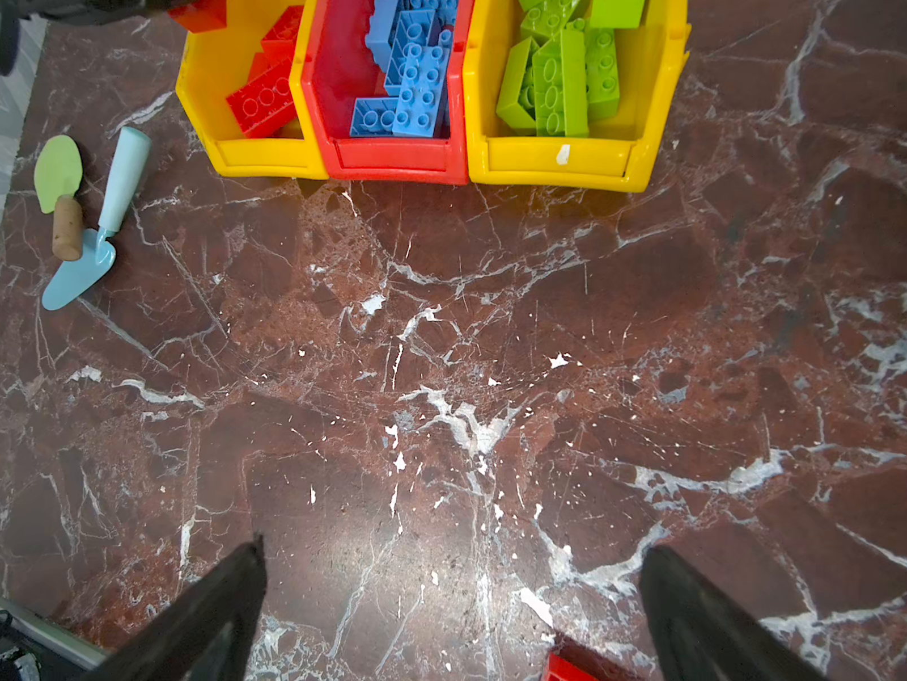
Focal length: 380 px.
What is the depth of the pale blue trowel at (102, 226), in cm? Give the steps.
Actual size ~ 18.6 cm
Opposite edges: (65, 305), (146, 136)
Apparent size = sqrt((146 - 65)**2 + (305 - 136)**2) = 187 px
Distance from the camera = focal length * actual size / apparent size = 380 * 18.6 / 187 = 37.8 cm
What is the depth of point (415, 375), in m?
0.31
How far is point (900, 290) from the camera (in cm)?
22.8
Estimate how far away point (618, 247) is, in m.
0.28
